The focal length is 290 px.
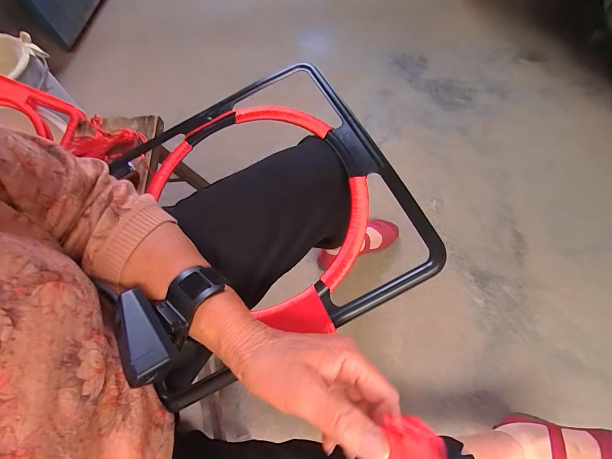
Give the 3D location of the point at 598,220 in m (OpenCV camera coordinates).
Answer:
(0.857, -0.026, 0.851)

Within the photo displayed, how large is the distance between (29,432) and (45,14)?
159.4 centimetres

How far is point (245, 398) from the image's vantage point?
0.720 meters

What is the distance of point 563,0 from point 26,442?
161.9cm

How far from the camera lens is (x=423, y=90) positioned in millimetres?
1087

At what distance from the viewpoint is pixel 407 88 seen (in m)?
1.118

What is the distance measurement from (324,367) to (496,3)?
1.467 meters

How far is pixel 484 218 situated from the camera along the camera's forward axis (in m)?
0.870

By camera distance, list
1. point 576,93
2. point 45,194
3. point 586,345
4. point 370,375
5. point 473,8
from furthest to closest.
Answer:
point 473,8 > point 576,93 > point 586,345 > point 45,194 > point 370,375

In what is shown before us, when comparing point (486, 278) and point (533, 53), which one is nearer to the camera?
point (486, 278)

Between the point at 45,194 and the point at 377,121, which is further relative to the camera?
the point at 377,121

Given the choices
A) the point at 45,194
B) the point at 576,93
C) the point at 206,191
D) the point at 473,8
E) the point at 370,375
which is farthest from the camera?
the point at 473,8

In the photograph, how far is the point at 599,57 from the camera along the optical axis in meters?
0.953

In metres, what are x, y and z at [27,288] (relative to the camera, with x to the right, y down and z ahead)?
(-0.177, 0.038, 0.184)

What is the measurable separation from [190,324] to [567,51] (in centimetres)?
147.5

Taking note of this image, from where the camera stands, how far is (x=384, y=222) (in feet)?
2.831

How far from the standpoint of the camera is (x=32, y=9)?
109.6cm

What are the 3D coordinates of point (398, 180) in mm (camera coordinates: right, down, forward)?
(100, -53, 314)

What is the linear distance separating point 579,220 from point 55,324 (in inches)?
46.14

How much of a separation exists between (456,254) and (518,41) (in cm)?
89.7

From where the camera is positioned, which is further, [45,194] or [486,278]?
[486,278]

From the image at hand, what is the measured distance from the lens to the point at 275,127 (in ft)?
1.235

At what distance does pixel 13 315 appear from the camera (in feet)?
0.564
